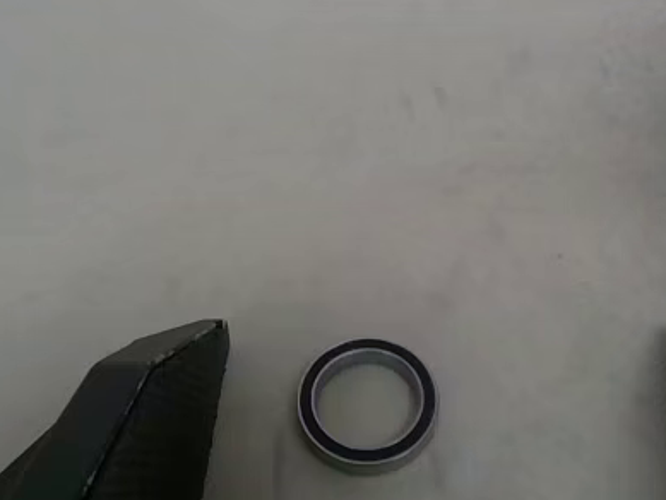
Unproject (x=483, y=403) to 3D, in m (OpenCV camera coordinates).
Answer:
(0.022, 0.023, 0.098)

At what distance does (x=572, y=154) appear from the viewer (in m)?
0.128

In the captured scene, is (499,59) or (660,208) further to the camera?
(499,59)

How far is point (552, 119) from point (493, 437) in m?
0.071

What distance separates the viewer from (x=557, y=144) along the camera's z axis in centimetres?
13.0

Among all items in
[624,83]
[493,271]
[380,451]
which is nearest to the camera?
[380,451]

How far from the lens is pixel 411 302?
0.110 meters

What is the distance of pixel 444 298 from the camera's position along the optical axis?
0.110 m

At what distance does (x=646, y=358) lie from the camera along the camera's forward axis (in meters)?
0.100

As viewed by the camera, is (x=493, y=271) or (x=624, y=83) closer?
(x=493, y=271)

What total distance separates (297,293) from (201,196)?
3.0 centimetres

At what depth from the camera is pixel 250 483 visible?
9.3 cm

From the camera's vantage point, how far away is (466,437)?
0.310ft

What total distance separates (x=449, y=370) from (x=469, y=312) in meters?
0.012

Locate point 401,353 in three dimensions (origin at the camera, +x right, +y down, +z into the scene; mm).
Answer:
(10, 16, 101)

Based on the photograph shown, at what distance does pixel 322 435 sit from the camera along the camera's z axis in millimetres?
93

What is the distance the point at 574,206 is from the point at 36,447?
0.095 meters
